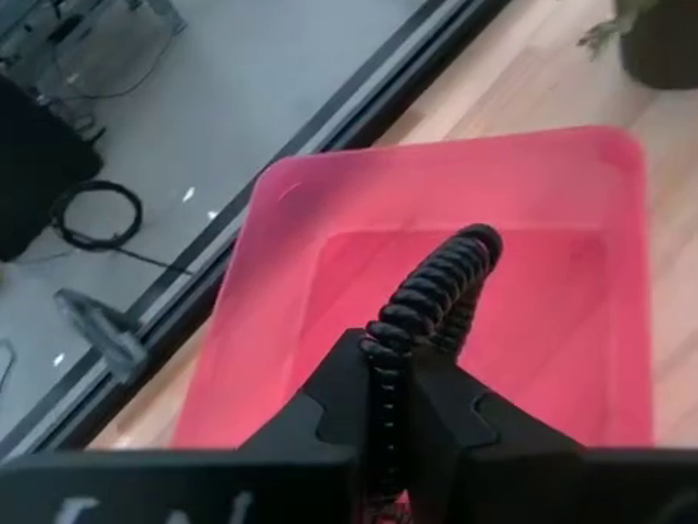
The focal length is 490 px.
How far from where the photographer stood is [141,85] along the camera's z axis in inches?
86.38

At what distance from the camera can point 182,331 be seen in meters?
0.328

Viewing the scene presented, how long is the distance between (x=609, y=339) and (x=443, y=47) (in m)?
0.227

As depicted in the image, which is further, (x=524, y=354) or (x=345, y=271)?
(x=345, y=271)

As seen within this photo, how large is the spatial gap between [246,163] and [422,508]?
5.536 feet

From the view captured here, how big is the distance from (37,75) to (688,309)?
283.7 cm

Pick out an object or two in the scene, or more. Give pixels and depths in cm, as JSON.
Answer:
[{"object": "black spring keychain", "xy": [437, 298], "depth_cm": 9.8}]

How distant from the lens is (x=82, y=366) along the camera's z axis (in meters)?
1.535

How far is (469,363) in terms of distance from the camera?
25.4cm

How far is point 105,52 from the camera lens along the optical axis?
245.3 centimetres

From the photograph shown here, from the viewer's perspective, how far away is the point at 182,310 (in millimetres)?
326

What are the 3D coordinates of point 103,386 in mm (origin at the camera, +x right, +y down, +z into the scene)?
(-165, 84, 323)

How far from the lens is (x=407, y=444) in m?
0.085

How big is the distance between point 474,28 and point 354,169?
17.3 cm

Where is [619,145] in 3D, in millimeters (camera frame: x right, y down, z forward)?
(112, -48, 206)

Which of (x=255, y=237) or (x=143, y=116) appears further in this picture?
(x=143, y=116)

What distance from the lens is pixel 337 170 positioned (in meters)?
0.271

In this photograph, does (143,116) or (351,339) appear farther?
(143,116)
